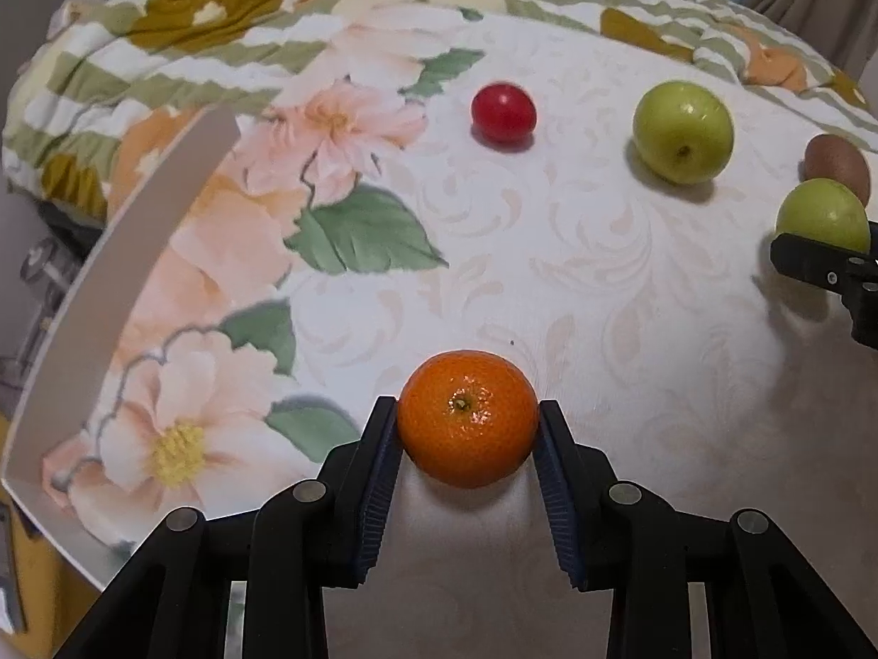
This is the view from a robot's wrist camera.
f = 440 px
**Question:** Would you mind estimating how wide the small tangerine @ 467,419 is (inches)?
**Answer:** Somewhere near 1.3 inches.

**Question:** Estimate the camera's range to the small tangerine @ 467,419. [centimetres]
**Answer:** Approximately 9.5 centimetres.

